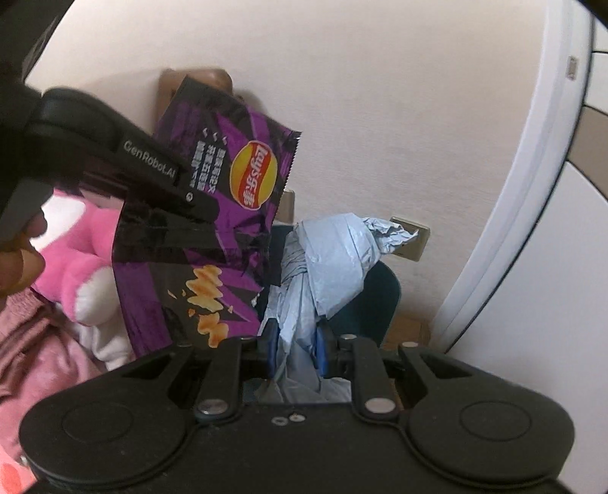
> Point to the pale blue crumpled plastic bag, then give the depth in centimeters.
(327,266), 12.6 centimeters
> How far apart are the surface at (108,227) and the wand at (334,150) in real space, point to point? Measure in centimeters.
No wand in view.
